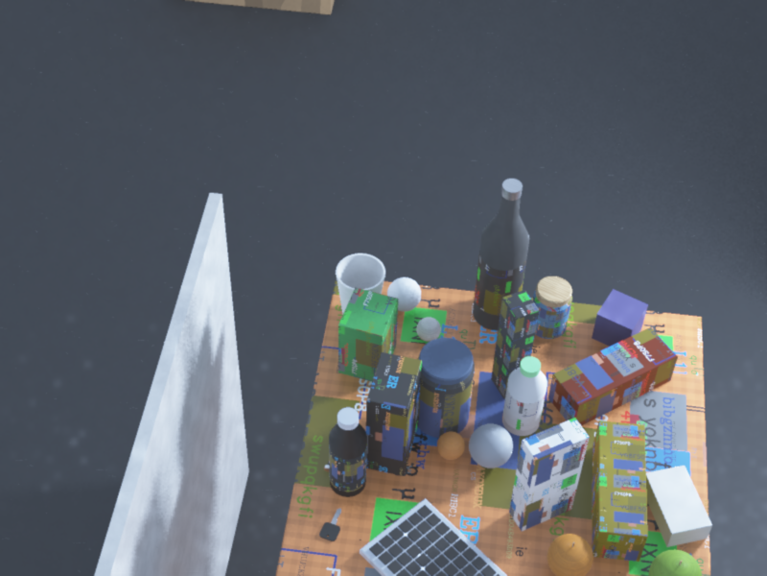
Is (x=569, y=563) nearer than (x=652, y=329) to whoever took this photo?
Yes

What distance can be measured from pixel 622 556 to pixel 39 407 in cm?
147.5

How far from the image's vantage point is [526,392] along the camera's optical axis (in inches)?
78.68

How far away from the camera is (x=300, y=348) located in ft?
9.946

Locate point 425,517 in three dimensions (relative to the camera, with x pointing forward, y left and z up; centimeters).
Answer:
(196.0, -6.1, -33.8)

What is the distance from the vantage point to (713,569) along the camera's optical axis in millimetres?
2685

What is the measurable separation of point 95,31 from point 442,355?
7.049 feet

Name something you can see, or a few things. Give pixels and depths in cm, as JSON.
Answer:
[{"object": "box", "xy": [366, 332], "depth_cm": 204.8}, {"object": "jar", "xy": [552, 306], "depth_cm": 213.8}]

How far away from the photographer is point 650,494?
1.985 meters

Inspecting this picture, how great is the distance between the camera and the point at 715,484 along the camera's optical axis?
9.246 ft

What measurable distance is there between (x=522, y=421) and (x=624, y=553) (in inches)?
10.06

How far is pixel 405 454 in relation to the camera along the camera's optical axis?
1.978 meters

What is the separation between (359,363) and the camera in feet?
6.930

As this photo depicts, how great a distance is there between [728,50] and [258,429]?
181.0 cm

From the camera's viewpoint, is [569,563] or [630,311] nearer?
[569,563]

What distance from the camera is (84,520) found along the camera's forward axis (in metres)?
2.726

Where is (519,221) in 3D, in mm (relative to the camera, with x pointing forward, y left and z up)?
(2059, -210, 103)

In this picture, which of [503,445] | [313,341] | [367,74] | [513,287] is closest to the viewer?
[503,445]
